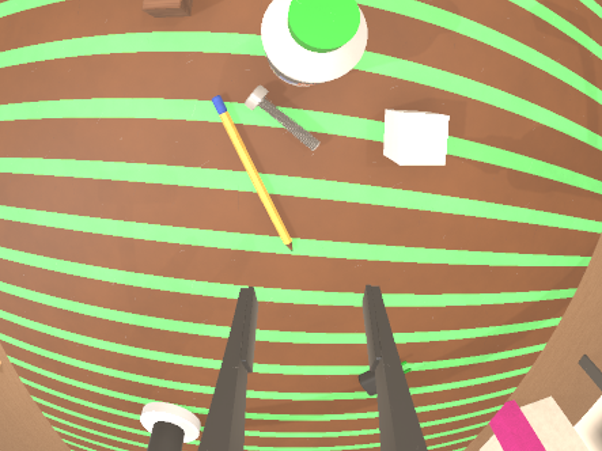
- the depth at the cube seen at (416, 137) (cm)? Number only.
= 20.9
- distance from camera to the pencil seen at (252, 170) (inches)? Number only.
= 9.5
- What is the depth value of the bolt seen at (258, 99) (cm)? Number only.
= 21.0
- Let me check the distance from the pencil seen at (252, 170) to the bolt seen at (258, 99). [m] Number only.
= 0.057
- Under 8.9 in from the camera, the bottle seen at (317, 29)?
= Yes
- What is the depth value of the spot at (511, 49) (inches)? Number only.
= 8.5
